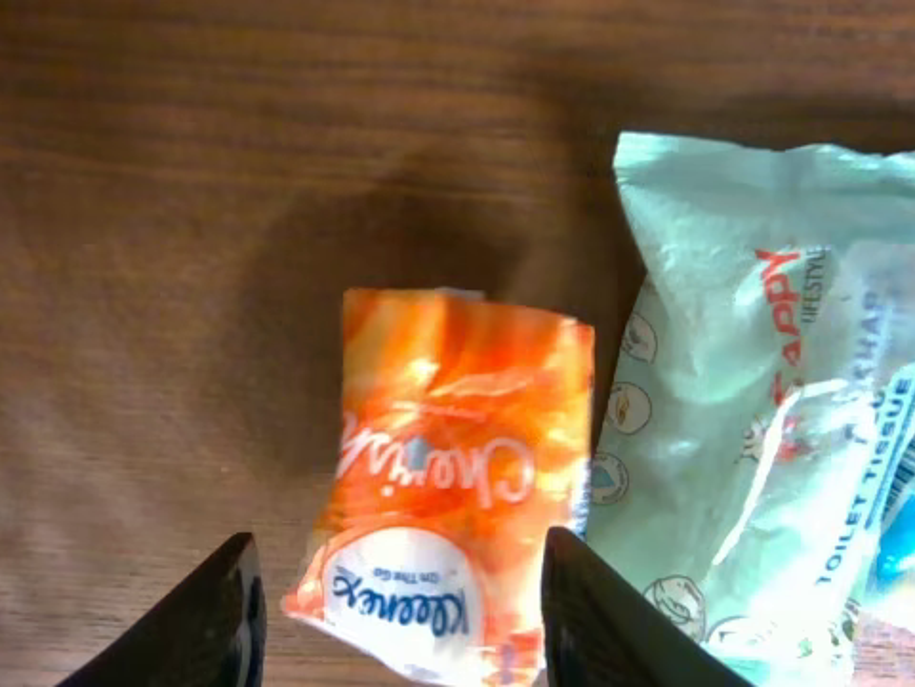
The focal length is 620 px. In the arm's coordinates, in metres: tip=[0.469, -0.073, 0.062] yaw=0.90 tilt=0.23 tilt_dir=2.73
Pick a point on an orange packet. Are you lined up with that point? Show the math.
Orange packet: pixel (466, 437)
Where the gripper would land: (405, 525)
Error right in the image ≈ 0.010 m
Error up in the image ≈ 0.013 m
Image right, in the arm's axes = (cos(yaw), sin(yaw)) = (cos(0.90), sin(0.90)) = (0.622, 0.783)
Image up, in the arm's axes = (-sin(yaw), cos(yaw)) = (-0.783, 0.622)
Move = error right × image right + error up × image up = 0.010 × (0.622, 0.783) + 0.013 × (-0.783, 0.622) = (-0.004, 0.016) m
Target = tip + move = (0.469, -0.073) + (-0.004, 0.016) = (0.465, -0.057) m
Length of the move = √((-0.004)² + 0.016²) = 0.016 m
Lined up (within 0.02 m)? 0.016 < 0.02, so yes
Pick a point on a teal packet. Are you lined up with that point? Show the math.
Teal packet: pixel (813, 245)
Where the gripper would land: (405, 525)
Error right in the image ≈ 0.072 m
Error up in the image ≈ 0.047 m
Image right, in the arm's axes = (cos(yaw), sin(yaw)) = (cos(0.90), sin(0.90)) = (0.622, 0.783)
Image up, in the arm's axes = (-sin(yaw), cos(yaw)) = (-0.783, 0.622)
Move = error right × image right + error up × image up = 0.072 × (0.622, 0.783) + 0.047 × (-0.783, 0.622) = (0.008, 0.086) m
Target = tip + move = (0.469, -0.073) + (0.008, 0.086) = (0.477, 0.013) m
Length of the move = √(0.008² + 0.086²) = 0.086 m
Lined up (within 0.02 m)? 0.086 ≥ 0.02, so no
